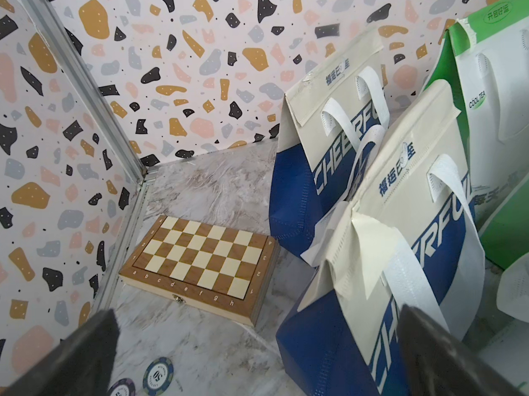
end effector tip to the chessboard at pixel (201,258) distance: 37.0 cm.
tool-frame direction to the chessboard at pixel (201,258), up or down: Down.
